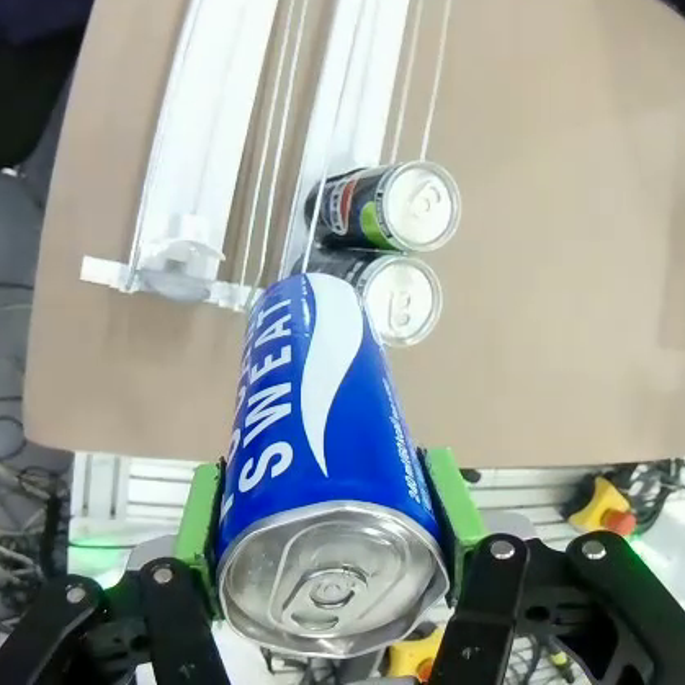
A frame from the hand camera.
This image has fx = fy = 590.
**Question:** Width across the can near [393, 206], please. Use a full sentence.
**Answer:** The span of the can near [393, 206] from edge to edge is 50 mm.

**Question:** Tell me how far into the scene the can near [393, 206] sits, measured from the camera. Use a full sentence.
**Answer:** The image puts the can near [393, 206] at a depth of 337 mm.

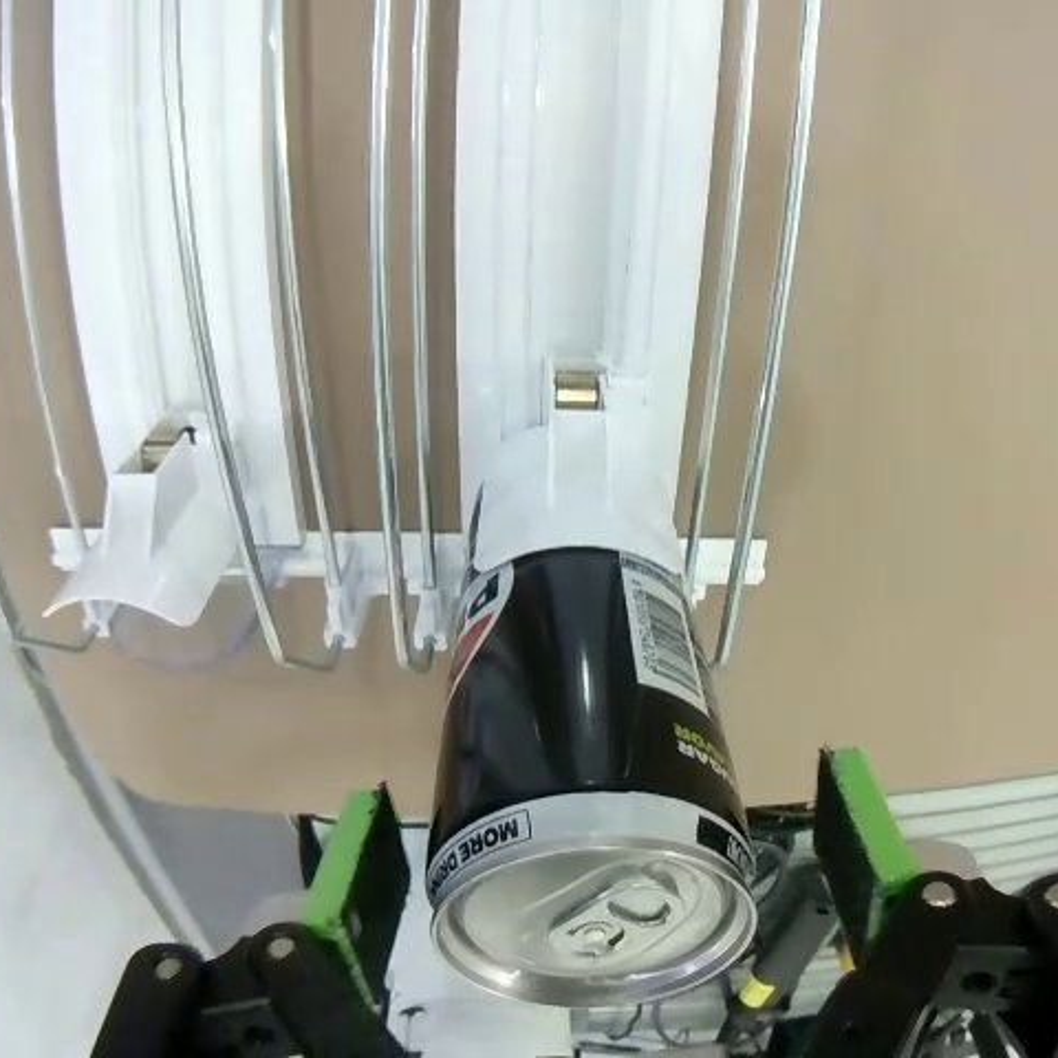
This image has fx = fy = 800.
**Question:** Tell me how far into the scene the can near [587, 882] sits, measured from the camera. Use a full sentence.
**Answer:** The image puts the can near [587, 882] at a depth of 108 mm.

